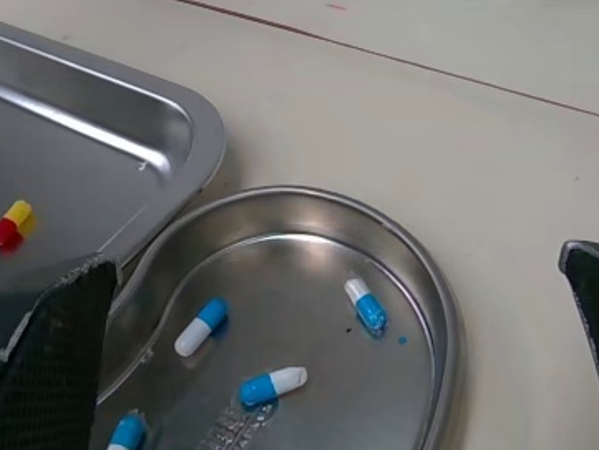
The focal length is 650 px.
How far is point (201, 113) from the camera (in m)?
0.27
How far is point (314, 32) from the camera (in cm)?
33.8
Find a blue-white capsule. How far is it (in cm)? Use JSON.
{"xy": [370, 313], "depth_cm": 21.1}
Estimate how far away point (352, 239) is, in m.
0.23
